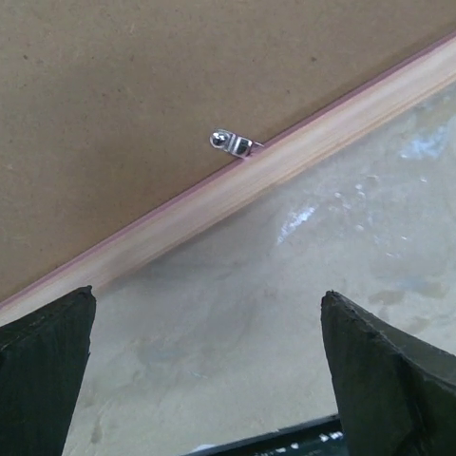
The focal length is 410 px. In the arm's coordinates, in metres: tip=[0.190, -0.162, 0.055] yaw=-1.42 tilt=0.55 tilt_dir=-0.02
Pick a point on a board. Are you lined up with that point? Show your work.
Board: pixel (11, 114)
Where the gripper would land: (202, 258)
Error right in the image ≈ -0.069 m
Error up in the image ≈ 0.063 m
Image right, in the arm's axes = (cos(yaw), sin(yaw)) = (cos(-1.42), sin(-1.42)) = (0.150, -0.989)
Image up, in the arm's axes = (-sin(yaw), cos(yaw)) = (0.989, 0.150)
Move = error right * image right + error up * image up = -0.069 * (0.150, -0.989) + 0.063 * (0.989, 0.150) = (0.052, 0.078) m
New position = tip + move = (0.190, -0.162) + (0.052, 0.078) = (0.242, -0.084) m
Length of the move = sqrt(0.052^2 + 0.078^2) = 0.094 m
Lined up (within 0.02 m)? 0.094 >= 0.02, so no
